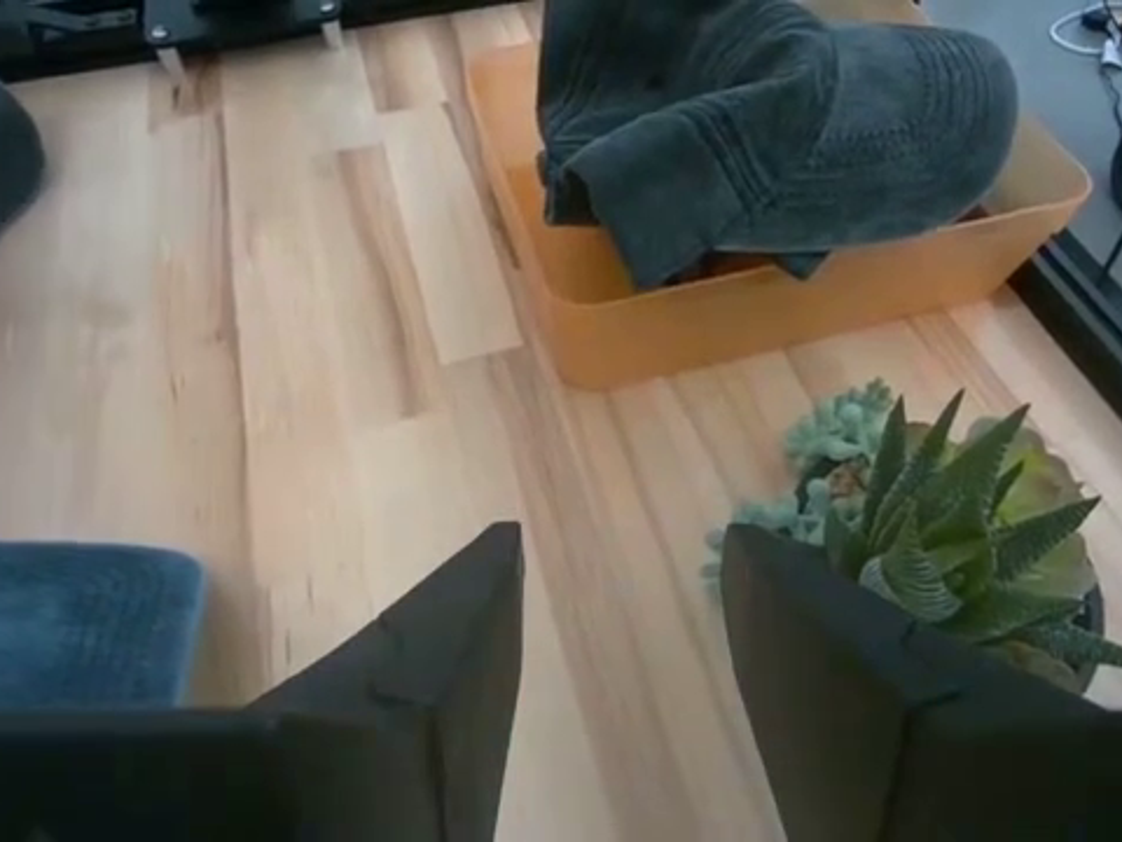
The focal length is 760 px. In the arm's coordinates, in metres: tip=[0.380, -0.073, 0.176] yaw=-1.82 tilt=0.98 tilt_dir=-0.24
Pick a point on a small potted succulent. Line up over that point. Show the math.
Small potted succulent: pixel (940, 518)
Spot straight below the gripper: (597, 790)
Error right in the image ≈ 0.085 m
Error up in the image ≈ 0.043 m
Image right, in the arm's axes = (cos(yaw), sin(yaw)) = (cos(-1.82), sin(-1.82)) = (-0.247, -0.969)
Image up, in the arm's axes = (-sin(yaw), cos(yaw)) = (0.969, -0.247)
Move = error right * image right + error up * image up = 0.085 * (-0.247, -0.969) + 0.043 * (0.969, -0.247) = (0.021, -0.093) m
Goal = tip + move = (0.380, -0.073) + (0.021, -0.093) = (0.401, -0.166) m
Distance to move = sqrt(0.021^2 + (-0.093)^2) = 0.095 m
Already lined up (within 0.02 m)? 0.095 >= 0.02, so no
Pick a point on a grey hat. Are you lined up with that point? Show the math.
Grey hat: pixel (774, 132)
Spot straight below the gripper: (597, 790)
Error right in the image ≈ 0.065 m
Error up in the image ≈ 0.192 m
Image right, in the arm's axes = (cos(yaw), sin(yaw)) = (cos(-1.82), sin(-1.82)) = (-0.247, -0.969)
Image up, in the arm's axes = (-sin(yaw), cos(yaw)) = (0.969, -0.247)
Move = error right * image right + error up * image up = 0.065 * (-0.247, -0.969) + 0.192 * (0.969, -0.247) = (0.170, -0.110) m
Goal = tip + move = (0.380, -0.073) + (0.170, -0.110) = (0.550, -0.183) m
Distance to move = sqrt(0.170^2 + (-0.110)^2) = 0.202 m
Lined up (within 0.02 m)? 0.202 >= 0.02, so no
